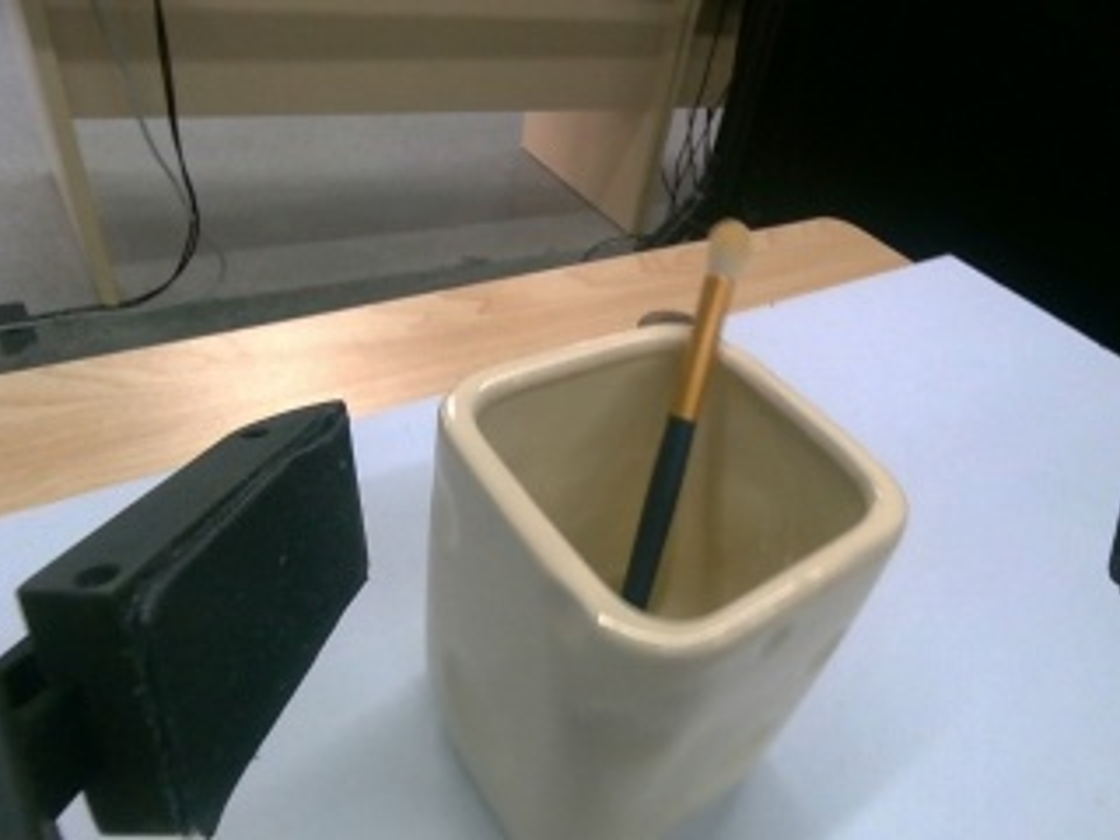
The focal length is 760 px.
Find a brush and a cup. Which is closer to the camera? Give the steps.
Brush: at (680, 439), depth ≈ 18.4 cm
Cup: at (614, 705), depth ≈ 13.4 cm
Comparison: 13.4 < 18.4
Closer: cup
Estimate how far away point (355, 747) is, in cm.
20.4
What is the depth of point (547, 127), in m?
2.132
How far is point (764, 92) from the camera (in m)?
1.386
